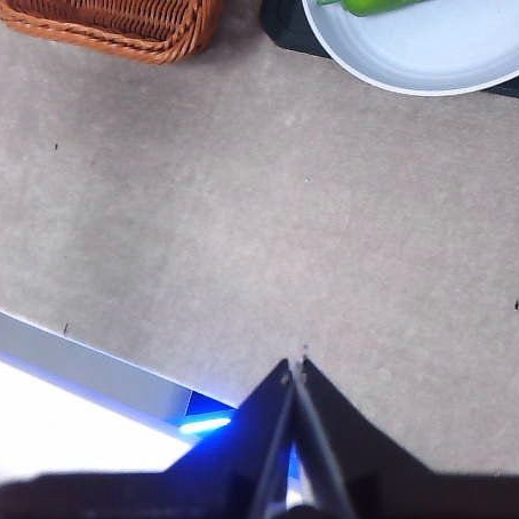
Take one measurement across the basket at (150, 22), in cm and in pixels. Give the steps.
True size ≈ 14.5 cm
Edge pixels: (23, 32), (213, 32)
Size in the image = 213 - 23 = 190 px
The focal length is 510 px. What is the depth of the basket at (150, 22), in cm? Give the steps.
Depth = focal length · true size / size in the image = 510 · 14.5 / 190 = 38.9 cm
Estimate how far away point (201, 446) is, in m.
0.087
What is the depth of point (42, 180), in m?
0.456
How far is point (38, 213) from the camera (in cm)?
45.5
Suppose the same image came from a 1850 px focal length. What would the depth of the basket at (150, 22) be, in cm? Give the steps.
Depth = focal length · true size / size in the image = 1850 · 14.5 / 190 = 141.2 cm
